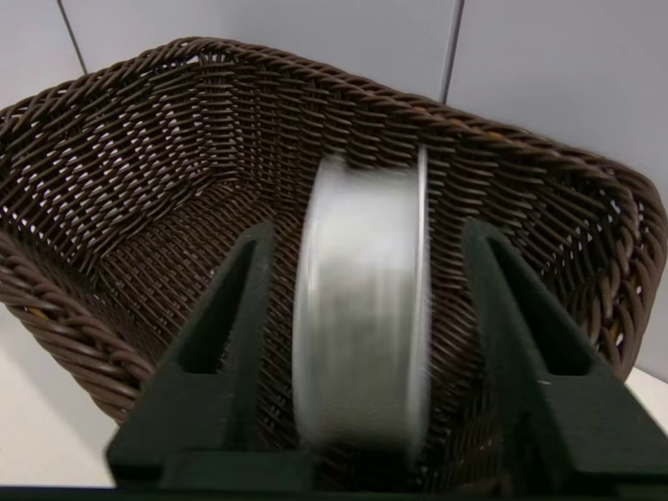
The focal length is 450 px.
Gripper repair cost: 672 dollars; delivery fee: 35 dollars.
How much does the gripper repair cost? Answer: 672 dollars
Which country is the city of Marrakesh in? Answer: Marrakesh is in Morocco.
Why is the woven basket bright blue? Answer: It's dark brown, not blue.
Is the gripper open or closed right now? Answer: The gripper is open, with its two fingers apart.
the depth at the brown basket at column 107, row 180? In inches, please. Digits only. Answer: 12.0
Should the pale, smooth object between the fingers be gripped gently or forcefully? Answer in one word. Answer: Gently
